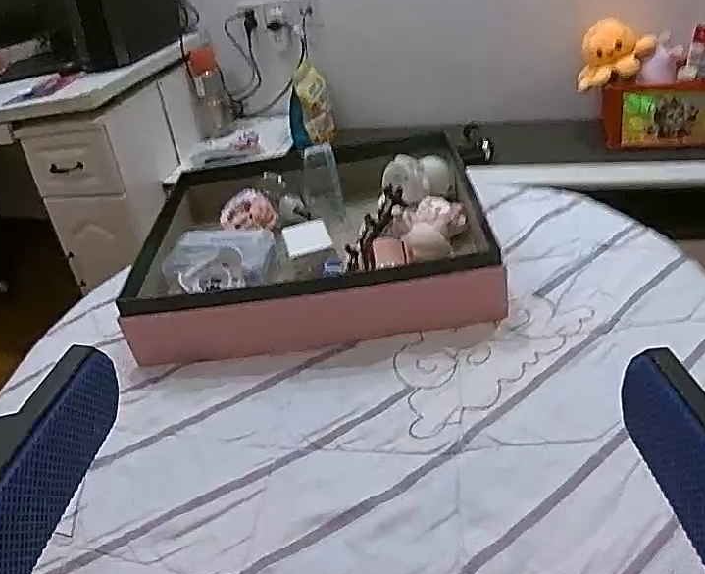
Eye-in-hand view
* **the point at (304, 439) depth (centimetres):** 36.7
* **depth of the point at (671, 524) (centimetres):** 26.1
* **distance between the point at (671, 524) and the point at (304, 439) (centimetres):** 21.7
